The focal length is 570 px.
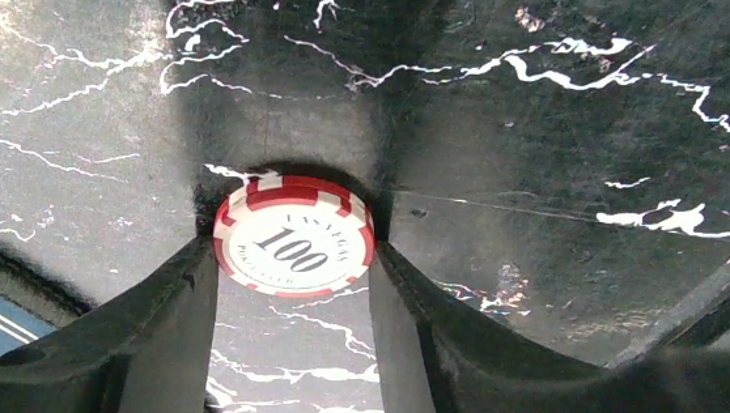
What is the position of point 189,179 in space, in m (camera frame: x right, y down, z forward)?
(-0.041, -0.006, 0.128)

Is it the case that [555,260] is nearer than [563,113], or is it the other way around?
[563,113]

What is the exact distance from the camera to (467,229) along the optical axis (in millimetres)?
147

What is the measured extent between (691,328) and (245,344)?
15.1cm

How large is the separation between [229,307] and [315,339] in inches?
1.25

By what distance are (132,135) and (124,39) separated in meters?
0.024

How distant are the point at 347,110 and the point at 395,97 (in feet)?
0.033

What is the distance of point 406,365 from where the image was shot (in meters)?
0.101

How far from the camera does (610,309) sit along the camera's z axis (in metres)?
0.179

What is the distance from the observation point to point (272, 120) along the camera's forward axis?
0.117m

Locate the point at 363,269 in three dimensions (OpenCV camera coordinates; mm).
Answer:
(-1, 16, 145)

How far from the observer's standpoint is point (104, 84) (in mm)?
107

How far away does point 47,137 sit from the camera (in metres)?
0.115

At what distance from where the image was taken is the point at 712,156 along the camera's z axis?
13.3 cm

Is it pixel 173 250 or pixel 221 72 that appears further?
pixel 173 250

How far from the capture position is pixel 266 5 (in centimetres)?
9.7

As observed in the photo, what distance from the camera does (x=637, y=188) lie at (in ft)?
0.456

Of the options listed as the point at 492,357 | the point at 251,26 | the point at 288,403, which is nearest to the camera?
the point at 492,357

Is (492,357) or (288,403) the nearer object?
(492,357)

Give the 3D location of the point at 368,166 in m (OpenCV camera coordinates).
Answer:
(0.000, -0.009, 0.129)

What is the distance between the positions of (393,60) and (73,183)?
0.079 metres

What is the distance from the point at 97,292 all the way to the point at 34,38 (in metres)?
0.085

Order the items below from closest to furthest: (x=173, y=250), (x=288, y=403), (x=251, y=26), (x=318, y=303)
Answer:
(x=251, y=26) < (x=173, y=250) < (x=318, y=303) < (x=288, y=403)
